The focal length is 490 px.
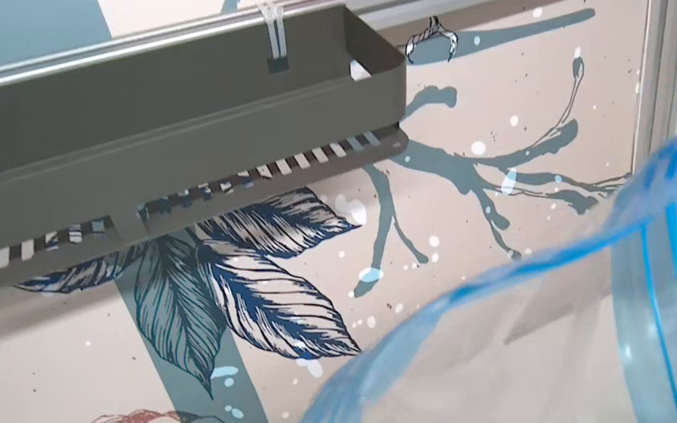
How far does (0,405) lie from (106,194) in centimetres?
31.6

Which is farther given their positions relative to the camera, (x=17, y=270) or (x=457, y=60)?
(x=457, y=60)

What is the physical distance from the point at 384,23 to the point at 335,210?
18.2cm

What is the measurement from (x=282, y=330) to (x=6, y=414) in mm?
274

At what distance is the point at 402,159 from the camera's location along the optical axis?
552 mm

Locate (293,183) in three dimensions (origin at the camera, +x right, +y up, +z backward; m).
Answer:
(-0.031, 0.016, -0.359)

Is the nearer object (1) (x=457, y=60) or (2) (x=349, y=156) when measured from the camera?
(2) (x=349, y=156)

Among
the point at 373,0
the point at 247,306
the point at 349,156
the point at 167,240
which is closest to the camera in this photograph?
the point at 349,156

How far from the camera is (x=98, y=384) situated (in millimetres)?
501

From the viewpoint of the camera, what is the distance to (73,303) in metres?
0.475

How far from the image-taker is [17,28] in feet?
1.344

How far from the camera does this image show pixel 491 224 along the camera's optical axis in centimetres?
61.9

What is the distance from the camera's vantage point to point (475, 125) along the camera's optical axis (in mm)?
569

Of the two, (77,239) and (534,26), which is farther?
(534,26)

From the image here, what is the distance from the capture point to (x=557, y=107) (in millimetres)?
596

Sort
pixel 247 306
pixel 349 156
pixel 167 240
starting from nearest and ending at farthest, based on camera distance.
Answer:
pixel 349 156 → pixel 167 240 → pixel 247 306

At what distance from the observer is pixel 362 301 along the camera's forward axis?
585 mm

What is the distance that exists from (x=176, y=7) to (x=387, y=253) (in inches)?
12.19

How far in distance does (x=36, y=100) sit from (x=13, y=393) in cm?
27.5

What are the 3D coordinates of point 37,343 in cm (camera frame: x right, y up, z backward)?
(-28.0, -11.9, -47.1)

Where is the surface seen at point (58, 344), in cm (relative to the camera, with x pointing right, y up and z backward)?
(-26.6, -12.2, -47.9)

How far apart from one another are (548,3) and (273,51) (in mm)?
318

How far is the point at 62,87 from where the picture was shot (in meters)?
0.373
